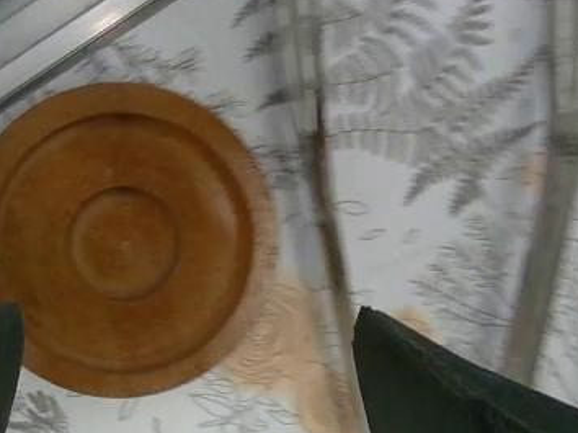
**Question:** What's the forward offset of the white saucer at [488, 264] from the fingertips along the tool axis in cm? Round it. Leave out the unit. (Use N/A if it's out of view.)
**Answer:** N/A

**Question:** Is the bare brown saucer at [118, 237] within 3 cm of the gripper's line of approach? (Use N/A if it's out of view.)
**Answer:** no

